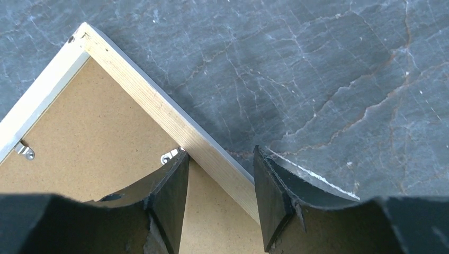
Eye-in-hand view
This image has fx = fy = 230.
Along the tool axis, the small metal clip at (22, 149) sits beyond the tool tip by 20 millimeters.
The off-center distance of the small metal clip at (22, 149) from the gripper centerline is 160 millimeters to the left.
